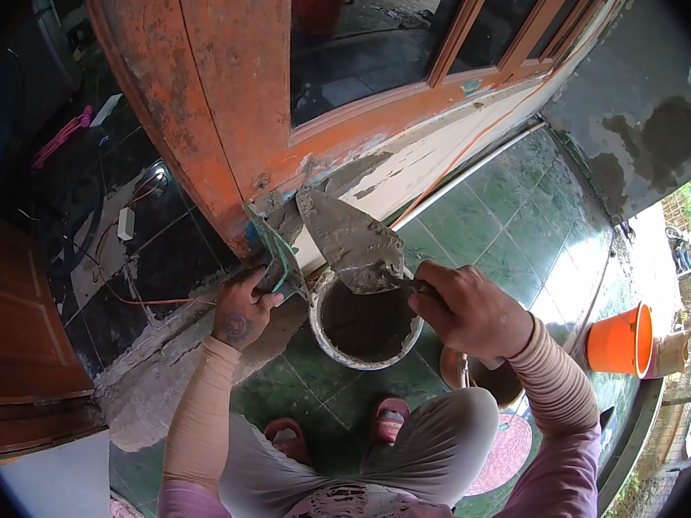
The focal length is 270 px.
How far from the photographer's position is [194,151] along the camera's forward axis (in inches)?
6.12

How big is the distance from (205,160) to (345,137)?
0.17 meters

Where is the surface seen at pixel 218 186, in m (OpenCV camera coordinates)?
(-0.114, -0.065, 0.211)

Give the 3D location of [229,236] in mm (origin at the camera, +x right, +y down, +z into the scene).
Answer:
(-143, -28, 303)

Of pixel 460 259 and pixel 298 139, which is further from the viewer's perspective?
pixel 460 259

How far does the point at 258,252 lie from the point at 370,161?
22.5 cm

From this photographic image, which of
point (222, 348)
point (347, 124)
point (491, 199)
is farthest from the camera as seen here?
point (491, 199)

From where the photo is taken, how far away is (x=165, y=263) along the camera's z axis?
704 mm

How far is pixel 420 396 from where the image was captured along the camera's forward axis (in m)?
0.70

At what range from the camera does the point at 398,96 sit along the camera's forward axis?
281 millimetres

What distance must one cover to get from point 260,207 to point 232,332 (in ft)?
0.53

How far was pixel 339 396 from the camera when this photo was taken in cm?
67.7

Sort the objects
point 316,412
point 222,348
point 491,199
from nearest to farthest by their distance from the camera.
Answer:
point 222,348, point 316,412, point 491,199

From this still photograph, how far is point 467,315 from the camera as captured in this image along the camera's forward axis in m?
0.20

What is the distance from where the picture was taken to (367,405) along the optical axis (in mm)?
675

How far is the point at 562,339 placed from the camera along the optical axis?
0.82 m

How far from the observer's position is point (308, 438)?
0.62 m

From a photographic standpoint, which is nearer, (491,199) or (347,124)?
(347,124)

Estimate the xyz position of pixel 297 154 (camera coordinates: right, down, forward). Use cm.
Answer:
(-5.0, -10.8, 25.7)

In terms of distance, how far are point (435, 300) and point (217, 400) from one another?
0.30m

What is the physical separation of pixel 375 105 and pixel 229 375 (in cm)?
38.4

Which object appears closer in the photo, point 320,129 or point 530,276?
point 320,129

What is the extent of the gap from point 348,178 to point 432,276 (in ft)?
0.61
